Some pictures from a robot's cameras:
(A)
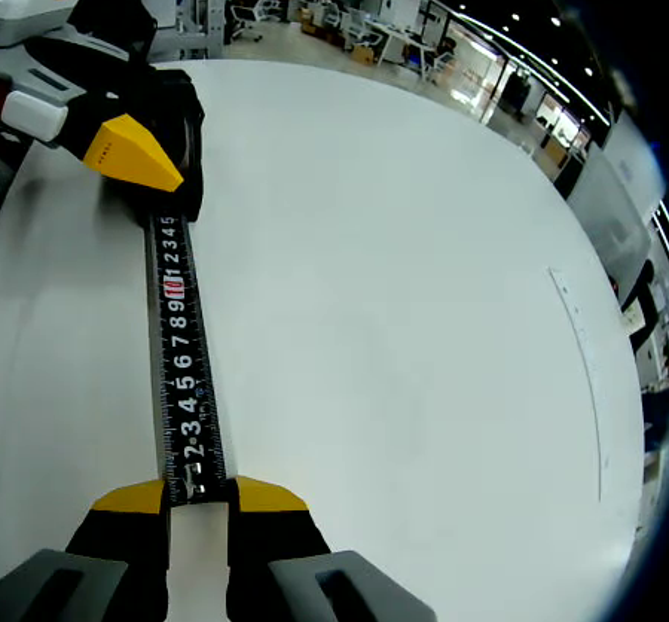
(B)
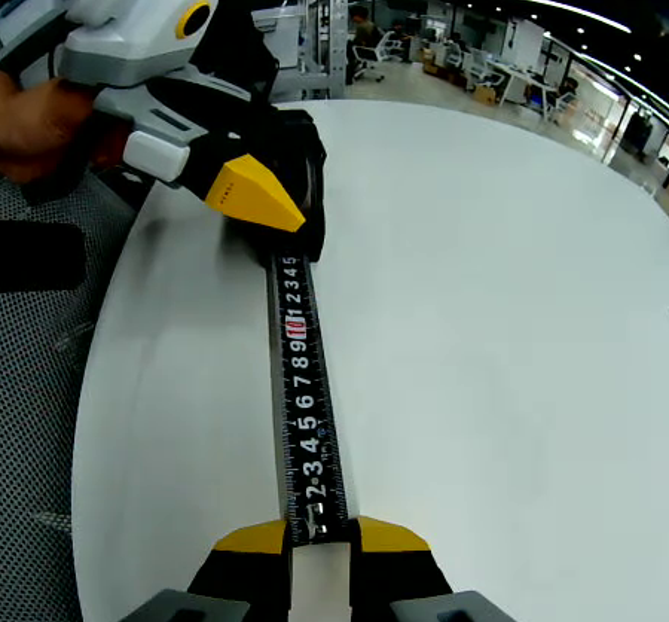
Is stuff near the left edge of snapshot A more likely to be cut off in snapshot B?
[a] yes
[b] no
b
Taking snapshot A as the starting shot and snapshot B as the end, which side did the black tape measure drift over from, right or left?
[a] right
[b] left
b
